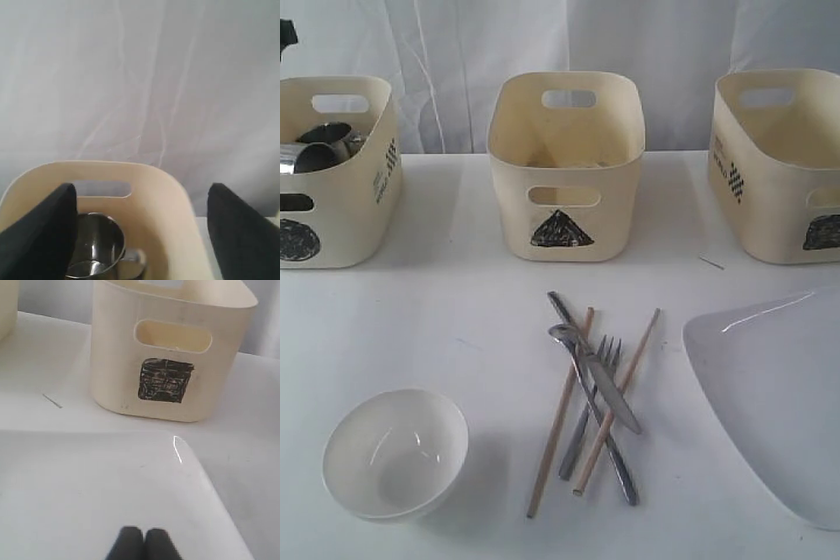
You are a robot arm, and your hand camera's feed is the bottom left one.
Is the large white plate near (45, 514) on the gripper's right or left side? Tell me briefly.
The lateral correction needed for the large white plate near (45, 514) is to the left.

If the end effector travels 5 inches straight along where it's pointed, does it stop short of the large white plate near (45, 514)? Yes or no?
Yes.

